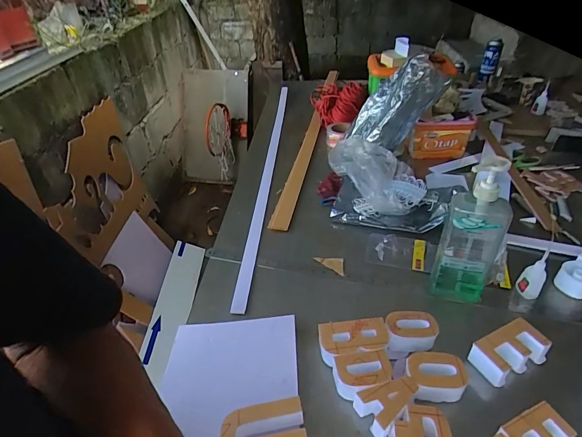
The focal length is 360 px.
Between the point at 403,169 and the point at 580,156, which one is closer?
the point at 403,169

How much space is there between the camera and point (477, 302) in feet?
2.302

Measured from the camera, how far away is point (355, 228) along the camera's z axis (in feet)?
2.919

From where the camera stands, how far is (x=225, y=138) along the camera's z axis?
85.35 inches

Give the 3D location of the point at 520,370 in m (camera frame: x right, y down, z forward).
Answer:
(0.368, 0.243, 0.585)

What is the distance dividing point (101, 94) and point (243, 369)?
1319mm

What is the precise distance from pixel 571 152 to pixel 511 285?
2.278ft

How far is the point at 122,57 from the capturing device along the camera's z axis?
1644 mm

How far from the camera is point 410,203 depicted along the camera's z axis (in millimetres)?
915

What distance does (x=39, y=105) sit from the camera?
121.9 centimetres

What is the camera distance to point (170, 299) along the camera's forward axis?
1778 millimetres

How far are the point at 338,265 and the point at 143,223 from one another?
4.130ft

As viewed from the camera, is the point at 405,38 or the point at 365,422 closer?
the point at 365,422

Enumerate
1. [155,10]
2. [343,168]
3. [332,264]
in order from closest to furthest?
[332,264], [343,168], [155,10]

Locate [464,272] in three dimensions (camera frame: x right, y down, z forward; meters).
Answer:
(0.318, 0.099, 0.669)

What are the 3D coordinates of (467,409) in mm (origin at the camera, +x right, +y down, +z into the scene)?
(271, 293, 559)

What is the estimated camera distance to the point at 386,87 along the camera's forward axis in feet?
3.486

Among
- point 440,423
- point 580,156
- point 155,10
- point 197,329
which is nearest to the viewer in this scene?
point 440,423

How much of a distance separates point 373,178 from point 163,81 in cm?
160.8

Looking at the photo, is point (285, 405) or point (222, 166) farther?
point (222, 166)

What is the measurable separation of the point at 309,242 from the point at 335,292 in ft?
0.427

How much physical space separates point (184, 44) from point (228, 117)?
0.589 meters

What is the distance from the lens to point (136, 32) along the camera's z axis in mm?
1793
